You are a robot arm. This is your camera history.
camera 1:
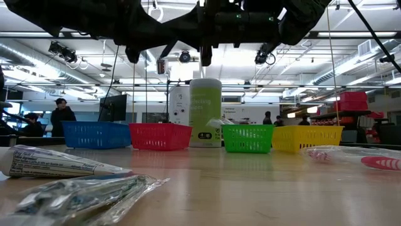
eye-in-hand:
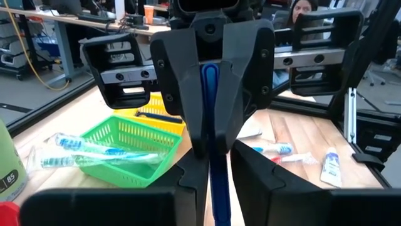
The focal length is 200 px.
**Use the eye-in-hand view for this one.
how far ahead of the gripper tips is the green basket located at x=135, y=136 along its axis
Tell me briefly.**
Something like 10.1 inches.

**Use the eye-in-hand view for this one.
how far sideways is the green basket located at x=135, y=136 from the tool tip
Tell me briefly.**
About 5.5 inches left.

